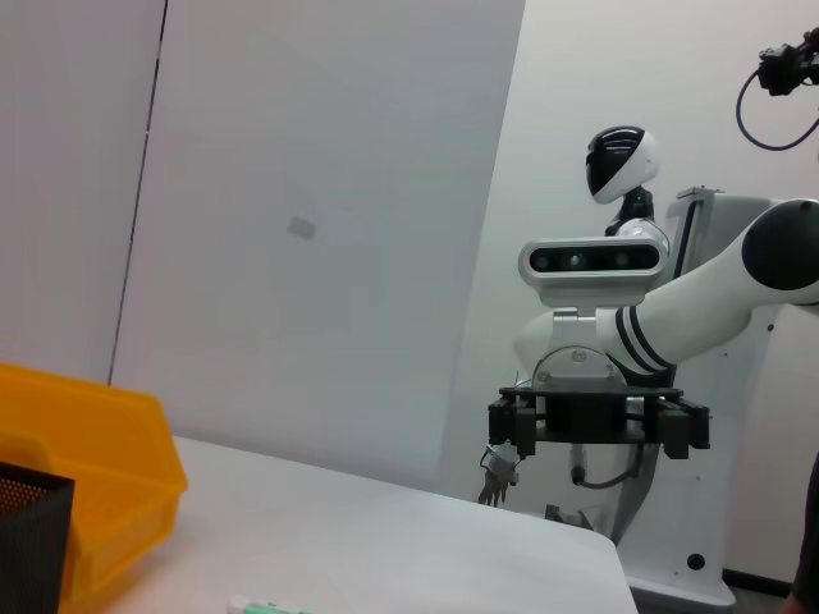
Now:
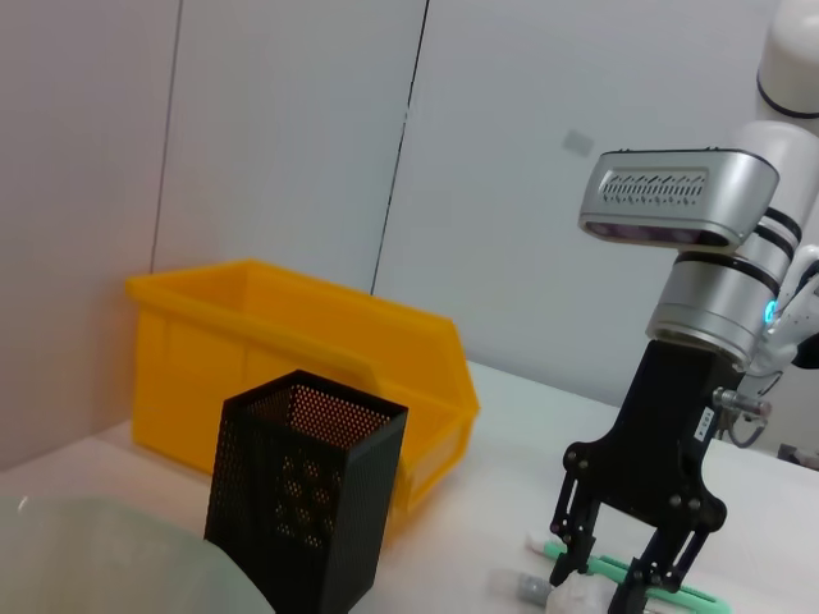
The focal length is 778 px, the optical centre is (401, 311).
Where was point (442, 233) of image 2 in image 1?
[178, 317]
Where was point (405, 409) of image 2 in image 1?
[70, 482]
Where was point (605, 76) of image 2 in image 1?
[322, 169]
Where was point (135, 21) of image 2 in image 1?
out of view
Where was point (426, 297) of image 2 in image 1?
[166, 382]
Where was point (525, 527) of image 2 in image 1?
[230, 595]
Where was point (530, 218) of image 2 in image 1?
[263, 299]
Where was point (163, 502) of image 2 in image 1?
out of view
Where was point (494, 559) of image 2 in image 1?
out of view
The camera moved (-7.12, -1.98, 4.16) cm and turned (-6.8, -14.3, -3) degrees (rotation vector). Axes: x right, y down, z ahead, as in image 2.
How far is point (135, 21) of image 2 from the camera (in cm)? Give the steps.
In image 1: out of view, so can't triangulate
Estimated depth ≈ 47.5 cm
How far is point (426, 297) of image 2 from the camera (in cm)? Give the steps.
In image 1: (166, 382)
Lens distortion: small
Corrected for the turn = (166, 382) rotated by (6.8, 14.3, 3) degrees = (367, 281)
Shift in x = 367 − 426 = -59 px
Pixels from centre = 367 − 401 = -34 px
Depth = (focal length × move right − pixels from centre × move ahead) / shift = (778 × (-7.12) − (-34) × 4.16) / (-59) = (-5539.36 − (-141.44)) / (-59) = -5397.92 / (-59) = 91.5 cm
